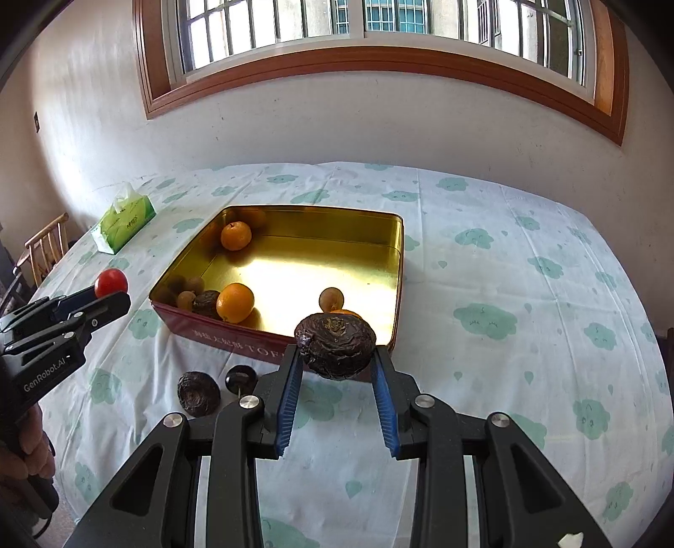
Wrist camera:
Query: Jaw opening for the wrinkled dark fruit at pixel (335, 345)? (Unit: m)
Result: 0.035 meters
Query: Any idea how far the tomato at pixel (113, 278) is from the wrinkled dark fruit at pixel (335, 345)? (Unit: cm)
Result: ~17.0 centimeters
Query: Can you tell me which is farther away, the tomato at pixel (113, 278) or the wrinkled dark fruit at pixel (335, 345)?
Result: I'd go with the tomato.
